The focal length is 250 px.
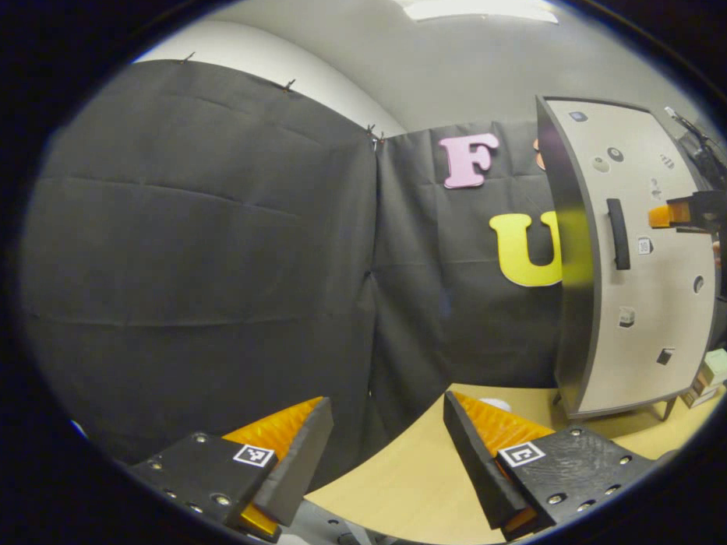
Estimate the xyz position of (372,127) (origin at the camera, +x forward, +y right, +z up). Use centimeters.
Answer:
(132.3, 3.5, 103.8)

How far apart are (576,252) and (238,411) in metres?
1.028

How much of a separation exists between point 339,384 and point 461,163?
1.220 metres

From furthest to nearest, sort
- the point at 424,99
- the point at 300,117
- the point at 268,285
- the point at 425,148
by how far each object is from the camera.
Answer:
the point at 424,99
the point at 425,148
the point at 300,117
the point at 268,285

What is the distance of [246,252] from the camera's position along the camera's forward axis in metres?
0.688

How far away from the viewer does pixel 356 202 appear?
1102mm

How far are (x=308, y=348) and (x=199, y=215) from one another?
596 millimetres

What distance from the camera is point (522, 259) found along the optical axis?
31.69 inches

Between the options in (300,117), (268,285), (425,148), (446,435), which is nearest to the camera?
(446,435)

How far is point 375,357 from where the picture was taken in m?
1.072

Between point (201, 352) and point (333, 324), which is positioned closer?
point (201, 352)

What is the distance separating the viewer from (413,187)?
1105 millimetres

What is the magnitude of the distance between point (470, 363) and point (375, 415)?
21.31 inches

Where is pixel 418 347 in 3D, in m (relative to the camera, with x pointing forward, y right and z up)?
(1.017, 0.235, -0.372)

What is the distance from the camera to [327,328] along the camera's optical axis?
2.913 ft

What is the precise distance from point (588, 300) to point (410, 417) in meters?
1.037

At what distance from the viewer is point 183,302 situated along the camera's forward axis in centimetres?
52.0

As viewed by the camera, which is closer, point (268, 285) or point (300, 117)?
point (268, 285)

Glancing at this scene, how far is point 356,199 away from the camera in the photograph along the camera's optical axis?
1.105m

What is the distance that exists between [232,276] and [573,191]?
900 mm

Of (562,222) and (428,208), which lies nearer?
(562,222)

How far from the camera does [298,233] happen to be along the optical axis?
0.849 metres

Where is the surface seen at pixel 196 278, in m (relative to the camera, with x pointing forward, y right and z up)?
(0.560, -0.449, -0.017)
